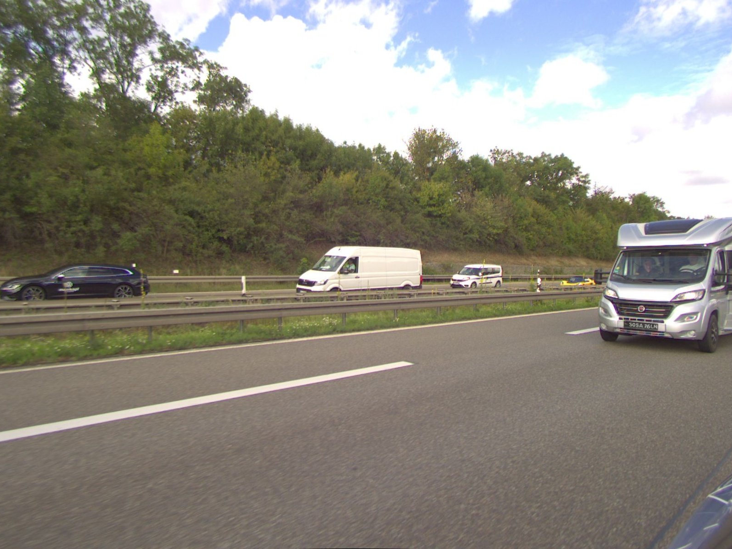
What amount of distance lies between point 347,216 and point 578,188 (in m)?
54.1

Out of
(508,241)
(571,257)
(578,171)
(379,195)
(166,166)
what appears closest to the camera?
(166,166)

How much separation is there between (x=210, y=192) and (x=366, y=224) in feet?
42.3

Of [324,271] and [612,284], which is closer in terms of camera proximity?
[612,284]

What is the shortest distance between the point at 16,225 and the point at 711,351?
85.4 ft

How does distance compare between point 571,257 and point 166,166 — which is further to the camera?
point 571,257

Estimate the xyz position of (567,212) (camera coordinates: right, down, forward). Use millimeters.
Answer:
(30408, -9081, 68895)

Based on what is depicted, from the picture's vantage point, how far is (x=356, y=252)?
66.3ft

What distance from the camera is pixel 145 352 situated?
8.10 metres

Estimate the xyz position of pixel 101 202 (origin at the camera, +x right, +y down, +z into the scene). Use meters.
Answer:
(-13.99, -3.65, 23.72)

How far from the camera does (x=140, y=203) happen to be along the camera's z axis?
80.6 feet

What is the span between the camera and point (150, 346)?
8.54 metres

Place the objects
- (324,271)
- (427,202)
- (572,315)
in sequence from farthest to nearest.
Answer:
(427,202) → (324,271) → (572,315)

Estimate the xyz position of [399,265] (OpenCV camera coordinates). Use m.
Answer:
(1.59, -0.44, 21.96)

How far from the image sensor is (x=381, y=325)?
1231 cm

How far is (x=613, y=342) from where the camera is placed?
967 cm

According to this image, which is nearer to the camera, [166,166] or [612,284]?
[612,284]

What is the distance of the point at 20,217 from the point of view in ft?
69.3

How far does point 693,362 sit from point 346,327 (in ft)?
23.3

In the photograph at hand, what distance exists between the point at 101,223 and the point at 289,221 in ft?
37.4

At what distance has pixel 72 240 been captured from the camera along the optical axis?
22420 millimetres

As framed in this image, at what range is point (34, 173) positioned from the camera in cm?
2081

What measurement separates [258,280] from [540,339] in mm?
19813
